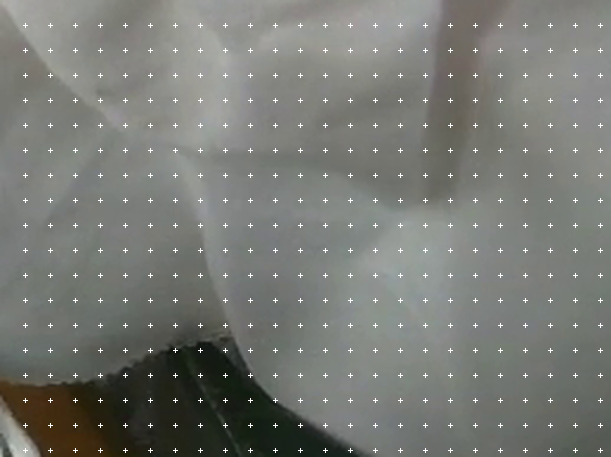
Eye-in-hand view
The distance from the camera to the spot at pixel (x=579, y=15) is 7.8 centimeters.
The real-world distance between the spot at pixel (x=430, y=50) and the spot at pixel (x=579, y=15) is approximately 1.0 centimeters.
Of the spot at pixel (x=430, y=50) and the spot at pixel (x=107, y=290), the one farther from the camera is the spot at pixel (x=107, y=290).
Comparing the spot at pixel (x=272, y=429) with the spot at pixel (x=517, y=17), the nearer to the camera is the spot at pixel (x=517, y=17).
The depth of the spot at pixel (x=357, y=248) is 9.6 centimeters.
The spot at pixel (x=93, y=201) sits 10.4 centimeters from the camera.
